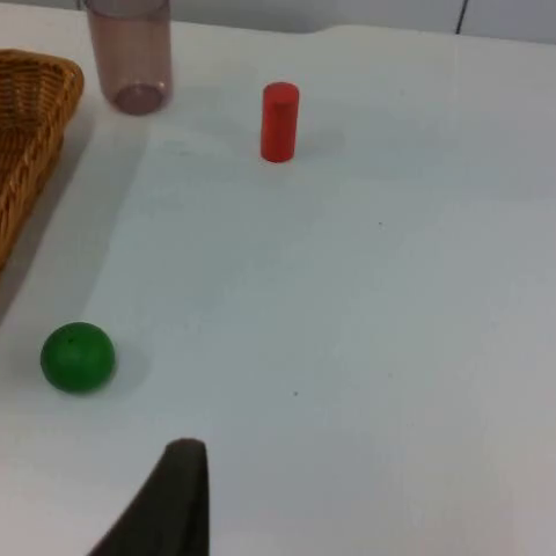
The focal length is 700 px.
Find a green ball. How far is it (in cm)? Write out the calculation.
Location: (77, 357)
Opposite edges: (52, 385), (105, 332)
Size in the image = √((105 − 52)² + (385 − 332)²) = 75 px
True size ≈ 4.4 cm
Depth = focal length × true size / size in the image = 700 × 4.4 / 75 = 41.1 cm
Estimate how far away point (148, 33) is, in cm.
57.4
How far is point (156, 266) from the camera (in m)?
0.515
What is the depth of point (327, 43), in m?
0.717
